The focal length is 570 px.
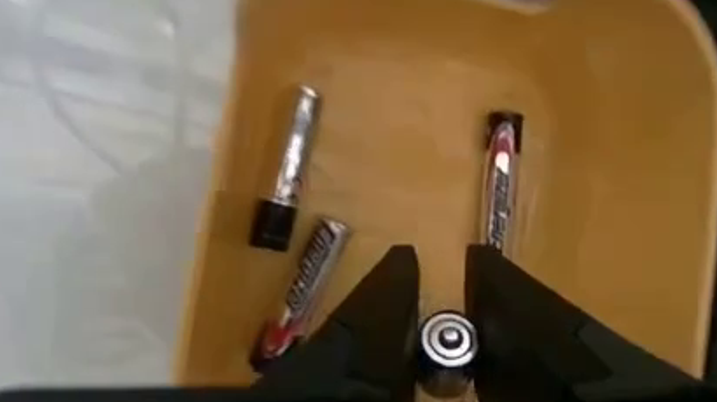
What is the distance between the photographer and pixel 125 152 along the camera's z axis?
15.0 centimetres

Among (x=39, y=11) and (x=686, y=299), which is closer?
(x=686, y=299)

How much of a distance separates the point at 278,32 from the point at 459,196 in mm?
68

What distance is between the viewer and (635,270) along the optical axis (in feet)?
0.446

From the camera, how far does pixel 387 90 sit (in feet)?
0.519

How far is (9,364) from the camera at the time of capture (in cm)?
14.5

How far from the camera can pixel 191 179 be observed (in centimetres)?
15.4

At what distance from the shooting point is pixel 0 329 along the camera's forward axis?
0.473ft

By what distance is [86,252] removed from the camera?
14.8 cm

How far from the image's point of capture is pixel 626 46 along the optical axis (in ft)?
0.433

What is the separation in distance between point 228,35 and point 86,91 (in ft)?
0.129

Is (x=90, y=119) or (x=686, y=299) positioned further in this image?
(x=90, y=119)

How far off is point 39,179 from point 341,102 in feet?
0.261

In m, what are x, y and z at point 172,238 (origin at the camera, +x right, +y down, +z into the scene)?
(-0.049, 0.010, 0.152)

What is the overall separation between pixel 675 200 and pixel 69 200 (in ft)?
0.489

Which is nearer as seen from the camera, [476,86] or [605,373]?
[605,373]

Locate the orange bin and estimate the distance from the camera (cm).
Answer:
(598, 131), 15.2 cm

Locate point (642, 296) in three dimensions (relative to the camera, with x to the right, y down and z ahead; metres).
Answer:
(0.069, 0.023, 0.133)
